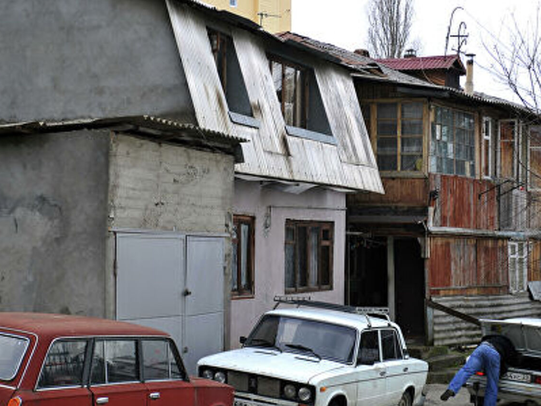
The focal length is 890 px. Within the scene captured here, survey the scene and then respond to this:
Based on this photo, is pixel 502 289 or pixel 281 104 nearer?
pixel 281 104

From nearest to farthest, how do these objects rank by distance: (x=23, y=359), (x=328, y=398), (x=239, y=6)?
(x=23, y=359) → (x=328, y=398) → (x=239, y=6)

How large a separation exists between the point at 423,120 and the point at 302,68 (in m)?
4.29

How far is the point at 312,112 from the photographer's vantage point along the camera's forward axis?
18.0 m

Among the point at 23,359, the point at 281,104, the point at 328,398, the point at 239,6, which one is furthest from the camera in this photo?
the point at 239,6

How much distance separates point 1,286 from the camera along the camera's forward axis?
12.4 meters

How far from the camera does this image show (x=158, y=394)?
29.6 feet

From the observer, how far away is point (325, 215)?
18.4 m

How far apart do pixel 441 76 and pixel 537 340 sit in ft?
35.9

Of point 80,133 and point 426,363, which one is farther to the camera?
point 426,363

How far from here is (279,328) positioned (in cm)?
1234

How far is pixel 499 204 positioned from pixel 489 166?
1051 millimetres

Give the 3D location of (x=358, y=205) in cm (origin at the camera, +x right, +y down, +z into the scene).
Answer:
(207, 6, 2106)

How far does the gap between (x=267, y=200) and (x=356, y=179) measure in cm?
290

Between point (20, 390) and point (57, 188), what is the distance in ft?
16.5

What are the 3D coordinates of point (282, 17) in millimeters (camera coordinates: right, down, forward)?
(571, -8868, 42812)

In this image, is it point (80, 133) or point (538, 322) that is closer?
point (80, 133)

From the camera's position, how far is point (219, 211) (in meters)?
13.8

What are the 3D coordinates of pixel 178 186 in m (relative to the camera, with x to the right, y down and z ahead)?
(-1.33, -0.24, 12.89)

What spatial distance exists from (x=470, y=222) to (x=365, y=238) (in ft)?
9.02

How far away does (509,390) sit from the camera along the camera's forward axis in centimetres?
1449

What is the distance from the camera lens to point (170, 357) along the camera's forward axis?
376 inches

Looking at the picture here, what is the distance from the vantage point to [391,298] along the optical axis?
21910mm
